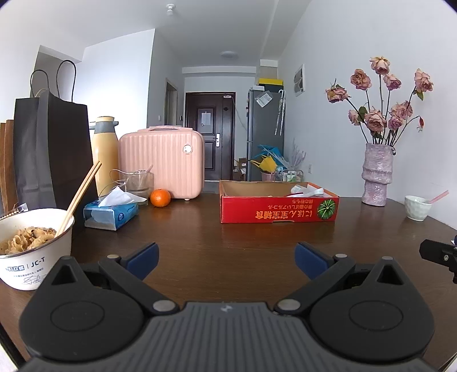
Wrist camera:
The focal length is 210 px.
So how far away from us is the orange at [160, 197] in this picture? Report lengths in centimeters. roughly 63.6 cm
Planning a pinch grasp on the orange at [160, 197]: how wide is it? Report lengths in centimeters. roughly 6.9 cm
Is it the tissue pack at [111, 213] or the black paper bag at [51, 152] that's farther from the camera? the tissue pack
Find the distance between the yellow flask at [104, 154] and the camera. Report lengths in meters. roughly 0.686 m
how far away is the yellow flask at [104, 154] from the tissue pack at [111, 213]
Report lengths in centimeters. roughly 35.6 cm
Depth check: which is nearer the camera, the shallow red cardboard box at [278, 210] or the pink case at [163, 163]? the shallow red cardboard box
